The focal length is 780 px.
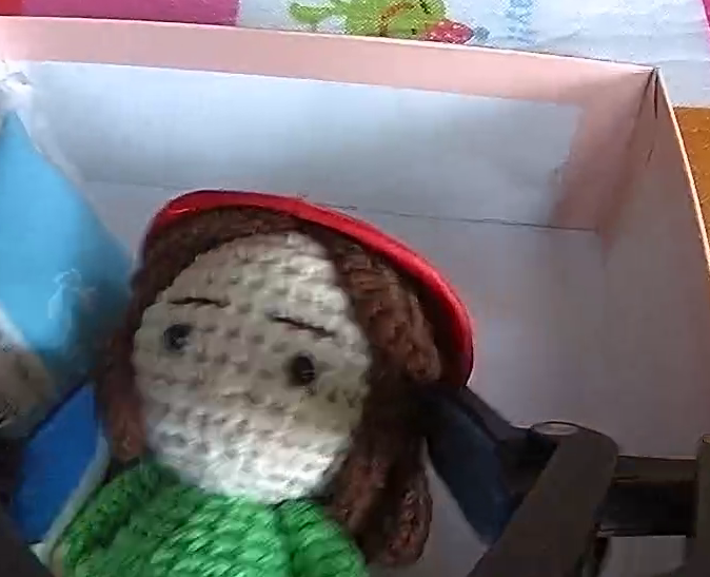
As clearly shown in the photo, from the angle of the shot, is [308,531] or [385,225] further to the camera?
[385,225]

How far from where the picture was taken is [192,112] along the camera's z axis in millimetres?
217

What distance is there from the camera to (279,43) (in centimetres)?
19.9

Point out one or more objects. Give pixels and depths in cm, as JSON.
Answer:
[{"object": "crocheted doll", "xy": [249, 389], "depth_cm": 12.6}, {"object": "open pink box", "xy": [659, 126], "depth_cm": 18.8}]

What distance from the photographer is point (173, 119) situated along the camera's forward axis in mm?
220

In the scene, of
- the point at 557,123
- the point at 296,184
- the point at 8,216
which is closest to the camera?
the point at 8,216

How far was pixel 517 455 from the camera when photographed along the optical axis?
99 millimetres

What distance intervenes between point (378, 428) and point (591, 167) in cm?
12.7

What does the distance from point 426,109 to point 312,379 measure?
0.11 metres

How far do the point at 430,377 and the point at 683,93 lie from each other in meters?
0.20

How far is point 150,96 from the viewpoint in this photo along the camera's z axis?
214 millimetres

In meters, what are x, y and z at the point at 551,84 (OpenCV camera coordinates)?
(0.054, -0.053, 0.203)

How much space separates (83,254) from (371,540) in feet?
0.29

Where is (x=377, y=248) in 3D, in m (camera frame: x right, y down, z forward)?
(0.004, -0.007, 0.138)

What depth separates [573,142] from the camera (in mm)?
217

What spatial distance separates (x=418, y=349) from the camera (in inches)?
5.28

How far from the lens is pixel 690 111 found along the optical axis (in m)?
0.28

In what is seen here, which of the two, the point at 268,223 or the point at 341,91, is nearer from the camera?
the point at 268,223
